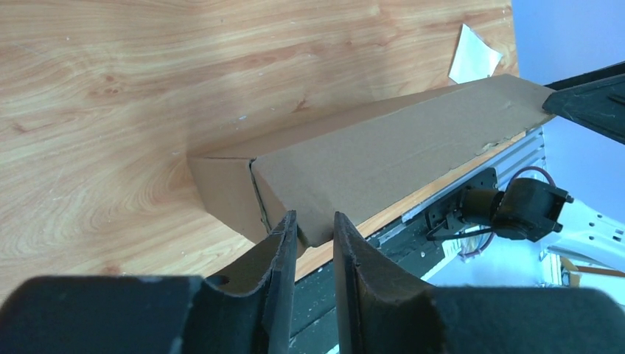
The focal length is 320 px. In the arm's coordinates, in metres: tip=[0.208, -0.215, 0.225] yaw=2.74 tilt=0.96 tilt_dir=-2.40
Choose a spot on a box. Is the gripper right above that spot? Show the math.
Box: at (346, 162)
Going straight down, the gripper lands at: (314, 217)
Gap right in the picture ≈ 0.030 m
Gap up in the picture ≈ 0.026 m
Picture right, in the arm's axes = (cos(yaw), sin(yaw)) = (cos(2.74), sin(2.74)) = (-0.920, 0.391)
Picture up, in the arm's axes = (-sin(yaw), cos(yaw)) = (-0.391, -0.920)
Move = gap right × picture right + gap up × picture up = 0.030 × (-0.920, 0.391) + 0.026 × (-0.391, -0.920) = (-0.038, -0.012) m
Goal = tip + move = (0.208, -0.215) + (-0.038, -0.012) = (0.170, -0.227) m
Length of the move = √((-0.038)² + (-0.012)²) = 0.040 m
Lined up (within 0.02 m)? 0.040 ≥ 0.02, so no
